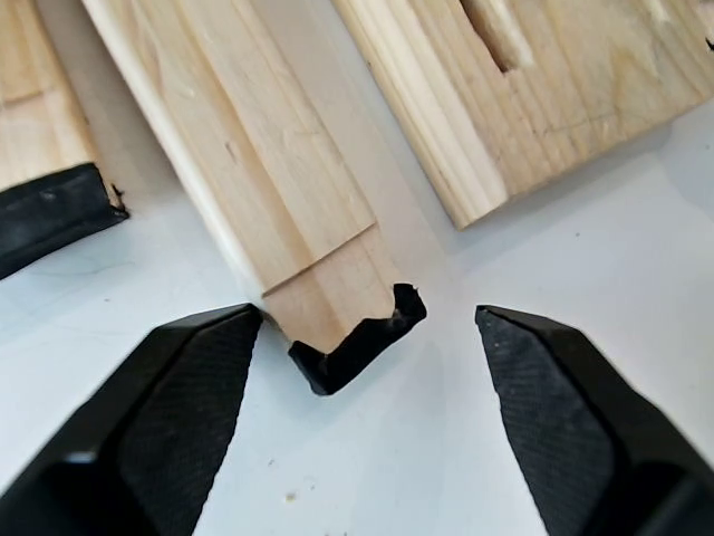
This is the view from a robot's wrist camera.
Locate a capped leg and estimate the distance from the camera (centimeters). Not visible? Then just say 'n/a'.

(286, 213), 9 centimeters

What depth does the camera see pixel (591, 65) at? Roughly is fine.

13 centimeters

